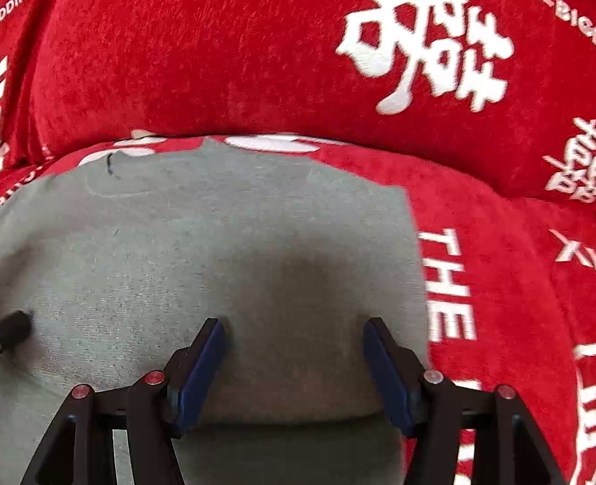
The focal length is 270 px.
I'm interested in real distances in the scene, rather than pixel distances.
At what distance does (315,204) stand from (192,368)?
142mm

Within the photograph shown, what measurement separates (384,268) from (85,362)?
0.179 metres

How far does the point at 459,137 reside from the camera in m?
0.249

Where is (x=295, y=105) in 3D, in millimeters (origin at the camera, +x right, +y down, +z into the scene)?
(-2, -141, 254)

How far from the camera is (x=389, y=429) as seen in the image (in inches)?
3.51

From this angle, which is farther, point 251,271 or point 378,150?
point 378,150

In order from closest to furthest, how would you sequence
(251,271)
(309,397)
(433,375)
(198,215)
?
(433,375)
(309,397)
(251,271)
(198,215)

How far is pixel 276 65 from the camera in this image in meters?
0.221

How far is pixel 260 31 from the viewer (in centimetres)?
19.6

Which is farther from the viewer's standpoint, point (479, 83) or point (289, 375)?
point (479, 83)

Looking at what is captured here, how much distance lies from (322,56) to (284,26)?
4.7 centimetres

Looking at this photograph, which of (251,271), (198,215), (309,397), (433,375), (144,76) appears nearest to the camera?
(433,375)

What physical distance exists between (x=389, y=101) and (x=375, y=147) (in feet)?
0.224

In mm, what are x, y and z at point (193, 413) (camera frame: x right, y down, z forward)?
(-33, 53, 68)

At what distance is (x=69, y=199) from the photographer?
0.200 meters

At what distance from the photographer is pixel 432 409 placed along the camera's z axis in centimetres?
5.9

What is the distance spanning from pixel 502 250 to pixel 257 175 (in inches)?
8.91

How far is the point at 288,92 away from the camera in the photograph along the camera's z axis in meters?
0.242

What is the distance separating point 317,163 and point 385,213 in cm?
8.2

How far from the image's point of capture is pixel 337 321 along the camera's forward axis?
12.7cm

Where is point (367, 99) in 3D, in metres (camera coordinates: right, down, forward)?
(0.069, -0.142, 0.237)

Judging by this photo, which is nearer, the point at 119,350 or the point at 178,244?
the point at 119,350

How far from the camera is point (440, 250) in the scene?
184 mm
